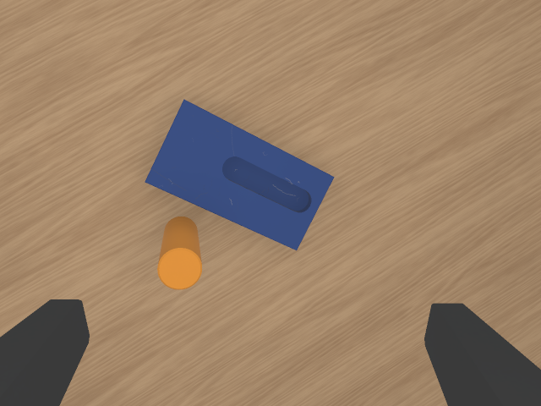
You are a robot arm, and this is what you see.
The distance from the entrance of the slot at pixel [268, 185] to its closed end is 0.007 m.
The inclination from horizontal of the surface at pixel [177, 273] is 0°.
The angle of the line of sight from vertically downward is 16°.
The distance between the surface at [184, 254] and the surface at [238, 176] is 0.084 m.
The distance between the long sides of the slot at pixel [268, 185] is 0.016 m.
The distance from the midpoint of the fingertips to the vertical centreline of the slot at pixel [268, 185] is 0.039 m.
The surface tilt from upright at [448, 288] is 90°.
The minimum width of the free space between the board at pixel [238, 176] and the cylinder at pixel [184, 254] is 0.012 m.
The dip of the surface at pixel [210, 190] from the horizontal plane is 0°.
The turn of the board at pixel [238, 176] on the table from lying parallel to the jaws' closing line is 27°.
